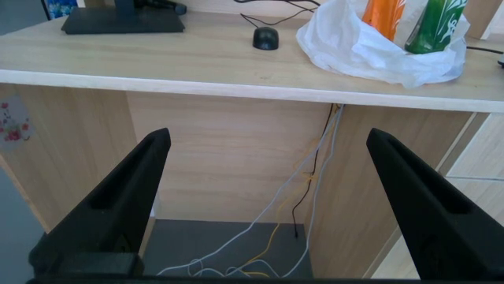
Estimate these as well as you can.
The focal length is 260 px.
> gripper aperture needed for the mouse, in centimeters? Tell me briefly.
The mouse: about 4.7cm.
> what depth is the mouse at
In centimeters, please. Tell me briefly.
It's 48.8cm away.
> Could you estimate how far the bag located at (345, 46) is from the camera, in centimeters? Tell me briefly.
I'd estimate 37.2cm.
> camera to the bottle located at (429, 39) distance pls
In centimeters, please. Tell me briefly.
Around 45.2cm.
